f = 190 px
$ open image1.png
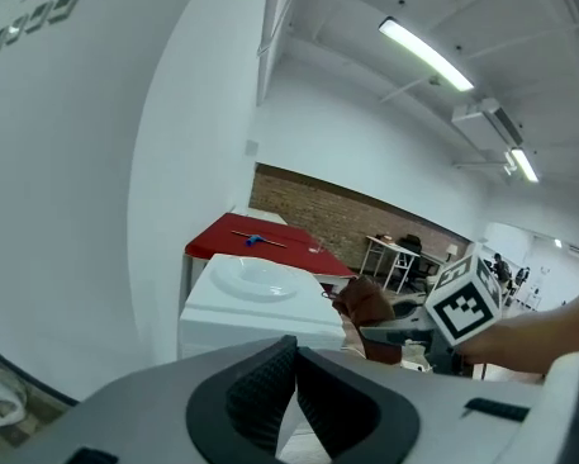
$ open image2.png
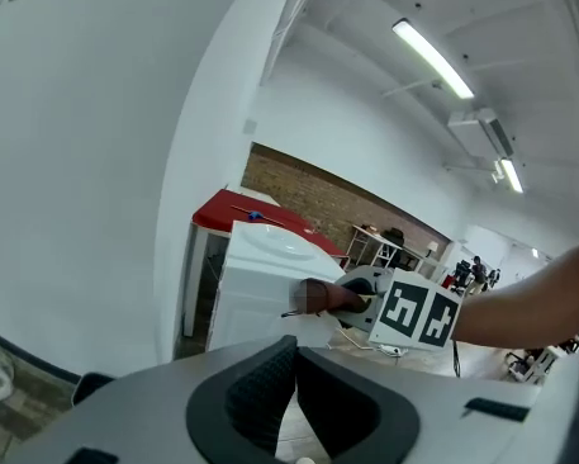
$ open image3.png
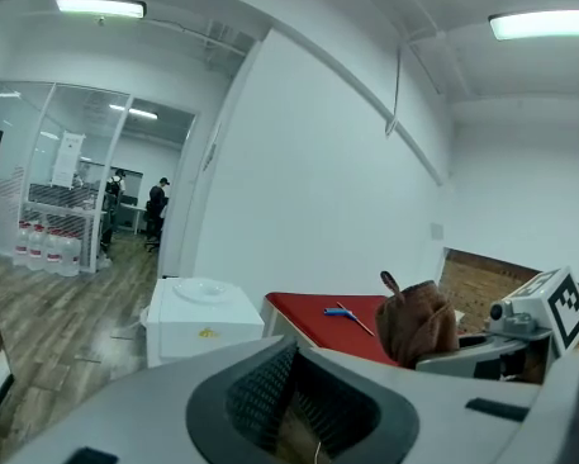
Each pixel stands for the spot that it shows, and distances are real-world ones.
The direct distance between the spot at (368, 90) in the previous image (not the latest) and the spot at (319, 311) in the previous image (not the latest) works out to 3.5 m.
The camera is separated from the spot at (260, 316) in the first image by 0.3 m.
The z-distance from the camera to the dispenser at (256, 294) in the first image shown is 0.3 m.
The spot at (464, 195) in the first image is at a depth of 3.2 m.
